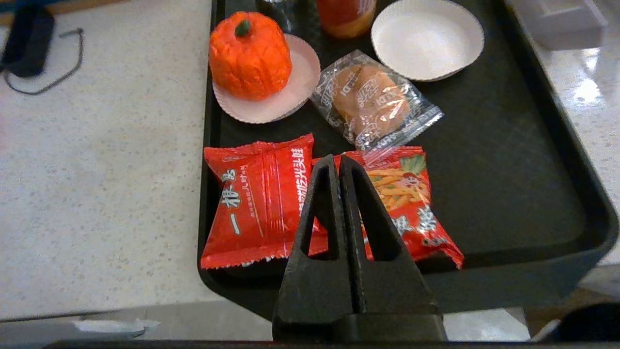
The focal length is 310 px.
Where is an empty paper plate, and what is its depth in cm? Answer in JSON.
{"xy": [427, 38], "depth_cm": 30.4}
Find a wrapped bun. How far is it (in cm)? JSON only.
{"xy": [370, 99], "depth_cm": 25.3}
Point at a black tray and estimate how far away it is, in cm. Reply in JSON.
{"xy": [509, 169], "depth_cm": 24.6}
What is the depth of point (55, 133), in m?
0.32
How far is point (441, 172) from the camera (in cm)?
25.2
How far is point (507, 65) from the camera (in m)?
0.29
